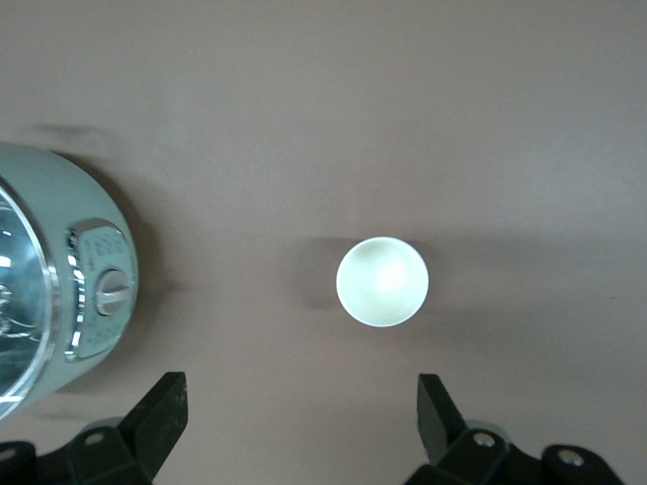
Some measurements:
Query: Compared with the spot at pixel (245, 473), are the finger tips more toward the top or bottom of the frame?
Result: top
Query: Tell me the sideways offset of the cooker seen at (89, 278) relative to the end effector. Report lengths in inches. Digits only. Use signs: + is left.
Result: 7.1
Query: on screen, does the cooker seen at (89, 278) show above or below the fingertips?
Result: above
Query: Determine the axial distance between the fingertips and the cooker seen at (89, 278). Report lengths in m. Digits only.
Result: 0.150
